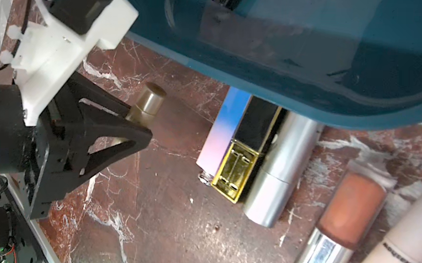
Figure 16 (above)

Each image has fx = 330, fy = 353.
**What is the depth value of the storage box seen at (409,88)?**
It's about 22.3cm away.

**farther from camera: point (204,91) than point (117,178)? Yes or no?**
no

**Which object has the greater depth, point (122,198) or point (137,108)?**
It would be point (122,198).

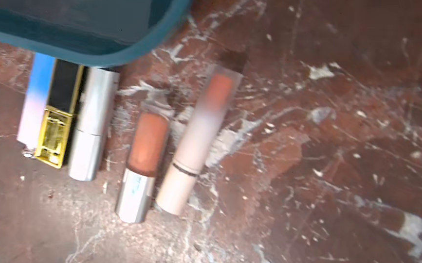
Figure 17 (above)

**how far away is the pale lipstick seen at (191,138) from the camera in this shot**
Roughly 21.0cm.

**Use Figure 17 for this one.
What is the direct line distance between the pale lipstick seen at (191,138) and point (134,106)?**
Straight line: 4.8cm.

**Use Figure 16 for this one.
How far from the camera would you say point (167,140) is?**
Roughly 31.6cm from the viewpoint.

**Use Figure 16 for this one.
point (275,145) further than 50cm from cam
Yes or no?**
no

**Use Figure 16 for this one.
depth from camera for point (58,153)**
Depth: 17.1cm.

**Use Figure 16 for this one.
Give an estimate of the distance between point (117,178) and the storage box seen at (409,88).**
I get 25.2cm.

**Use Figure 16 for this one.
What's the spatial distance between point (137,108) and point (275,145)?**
10.0cm

